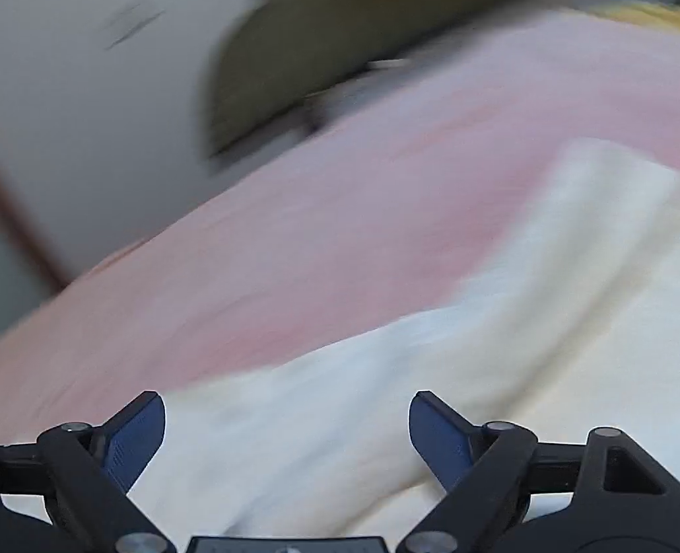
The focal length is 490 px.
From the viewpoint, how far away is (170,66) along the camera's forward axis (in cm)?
140.1

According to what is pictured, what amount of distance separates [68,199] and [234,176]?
62.6cm

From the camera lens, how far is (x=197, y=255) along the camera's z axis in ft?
1.916

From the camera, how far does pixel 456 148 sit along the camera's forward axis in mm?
450

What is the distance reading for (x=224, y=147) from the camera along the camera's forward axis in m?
1.483

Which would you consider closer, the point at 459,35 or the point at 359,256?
the point at 359,256

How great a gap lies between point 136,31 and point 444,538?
5.405ft

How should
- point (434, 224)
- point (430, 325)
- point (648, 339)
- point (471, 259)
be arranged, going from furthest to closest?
point (434, 224), point (471, 259), point (430, 325), point (648, 339)

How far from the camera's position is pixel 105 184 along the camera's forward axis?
1.559 metres

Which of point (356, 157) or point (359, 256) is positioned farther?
point (356, 157)

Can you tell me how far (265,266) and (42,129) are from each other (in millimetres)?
1474

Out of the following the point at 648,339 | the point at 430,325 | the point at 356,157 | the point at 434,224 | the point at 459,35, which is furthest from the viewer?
the point at 459,35

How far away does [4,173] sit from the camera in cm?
149.8

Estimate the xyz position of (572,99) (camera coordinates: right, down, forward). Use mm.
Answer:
(222, -166, 411)

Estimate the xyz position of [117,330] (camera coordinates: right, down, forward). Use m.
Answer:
(-0.251, 0.060, 0.519)

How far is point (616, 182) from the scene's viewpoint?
0.280 meters

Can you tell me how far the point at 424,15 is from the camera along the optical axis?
1.342 m

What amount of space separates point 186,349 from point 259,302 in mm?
75

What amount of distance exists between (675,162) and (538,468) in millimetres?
274

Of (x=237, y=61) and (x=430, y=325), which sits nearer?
(x=430, y=325)

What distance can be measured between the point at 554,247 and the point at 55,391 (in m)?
0.503

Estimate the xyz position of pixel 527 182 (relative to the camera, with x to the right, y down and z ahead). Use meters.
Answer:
(0.137, -0.068, 0.338)

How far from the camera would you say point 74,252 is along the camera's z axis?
5.473 ft
